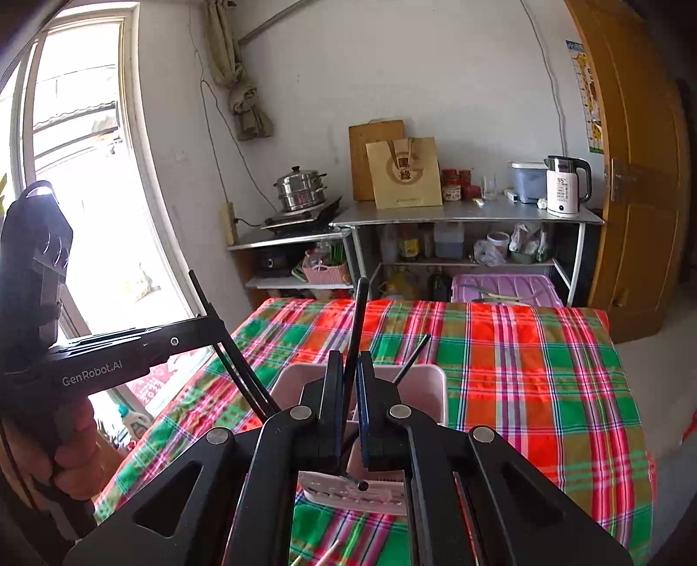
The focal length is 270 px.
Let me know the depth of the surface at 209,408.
380 mm.
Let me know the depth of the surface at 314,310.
584 mm.
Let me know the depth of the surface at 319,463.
65 mm.
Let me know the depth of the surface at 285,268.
1461 mm.
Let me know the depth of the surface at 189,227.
1155 mm.
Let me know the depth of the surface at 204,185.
1193 mm.
